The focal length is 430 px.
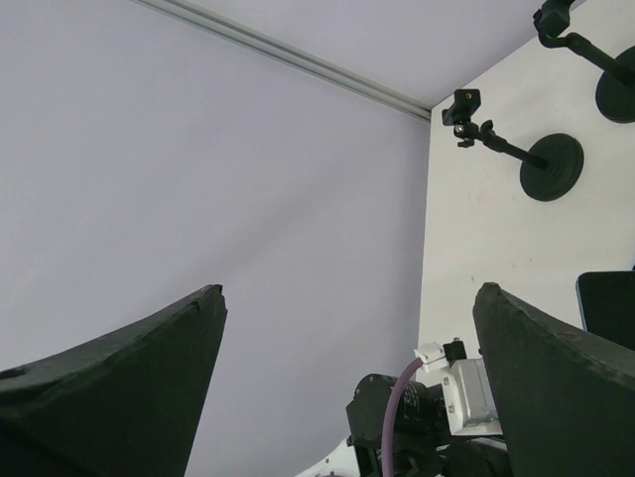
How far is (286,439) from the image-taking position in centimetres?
80.1

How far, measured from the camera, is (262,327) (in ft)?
2.715

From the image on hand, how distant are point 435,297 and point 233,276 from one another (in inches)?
16.15

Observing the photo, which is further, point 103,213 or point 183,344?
point 103,213

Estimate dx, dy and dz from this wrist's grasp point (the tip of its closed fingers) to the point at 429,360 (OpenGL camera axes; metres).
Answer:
(0.072, -0.072, -0.164)

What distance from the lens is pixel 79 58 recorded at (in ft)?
2.621

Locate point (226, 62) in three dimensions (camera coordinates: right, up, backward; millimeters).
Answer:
(-186, 365, -907)

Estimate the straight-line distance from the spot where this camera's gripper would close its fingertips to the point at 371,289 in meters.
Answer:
0.797

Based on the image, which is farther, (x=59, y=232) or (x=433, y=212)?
(x=433, y=212)

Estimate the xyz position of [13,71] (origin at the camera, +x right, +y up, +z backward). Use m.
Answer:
(-0.503, 0.278, -0.755)

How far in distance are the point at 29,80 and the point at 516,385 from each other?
2.940 feet

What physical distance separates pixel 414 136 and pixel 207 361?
1018 mm

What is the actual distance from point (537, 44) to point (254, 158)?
23.19 inches

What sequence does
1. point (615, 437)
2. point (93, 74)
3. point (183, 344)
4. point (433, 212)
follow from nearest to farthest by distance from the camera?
point (615, 437) → point (183, 344) → point (93, 74) → point (433, 212)

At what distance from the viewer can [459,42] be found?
84.6 cm

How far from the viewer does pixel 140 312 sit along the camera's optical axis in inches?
29.79

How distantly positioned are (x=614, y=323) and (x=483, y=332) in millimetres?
274

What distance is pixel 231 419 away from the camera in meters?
0.775

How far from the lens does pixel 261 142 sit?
0.903 meters

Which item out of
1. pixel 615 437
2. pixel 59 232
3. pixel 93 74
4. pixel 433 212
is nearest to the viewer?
pixel 615 437

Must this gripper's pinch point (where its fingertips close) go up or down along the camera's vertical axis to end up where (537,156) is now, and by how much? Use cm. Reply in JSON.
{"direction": "up", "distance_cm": 15.2}

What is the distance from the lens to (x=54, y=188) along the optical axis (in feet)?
2.437

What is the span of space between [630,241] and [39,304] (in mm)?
872

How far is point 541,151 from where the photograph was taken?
69.2cm

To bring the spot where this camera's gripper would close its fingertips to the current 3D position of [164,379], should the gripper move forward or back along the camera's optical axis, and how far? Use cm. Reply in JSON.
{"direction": "back", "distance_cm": 4.3}

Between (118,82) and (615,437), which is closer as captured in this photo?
(615,437)

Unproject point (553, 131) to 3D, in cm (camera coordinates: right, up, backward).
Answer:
(39.9, 18.1, -69.2)
